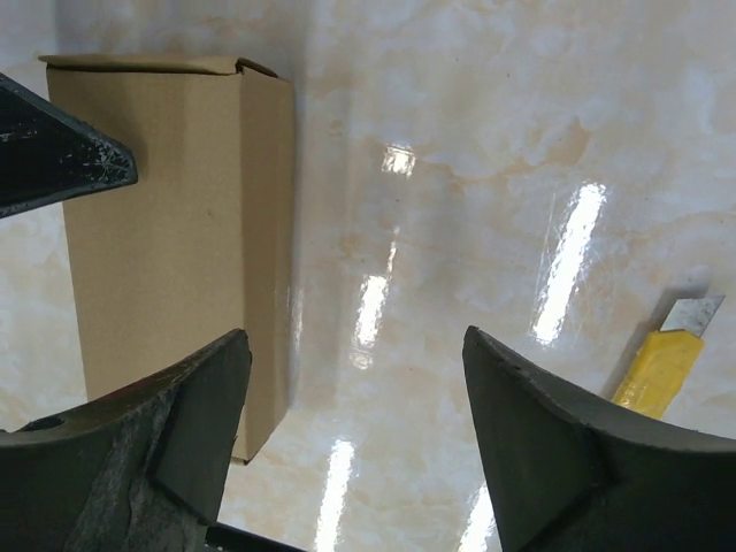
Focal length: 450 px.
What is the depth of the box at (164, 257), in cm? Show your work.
Real size ≈ 10.0 cm
Edges: (70, 257), (290, 257)
Apparent size = 290 - 70 = 220 px
Depth = focal length × real size / apparent size = 450 × 10.0 / 220 = 20.5 cm
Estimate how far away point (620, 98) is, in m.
0.191
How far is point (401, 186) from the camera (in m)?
0.219
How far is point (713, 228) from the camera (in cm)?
19.8
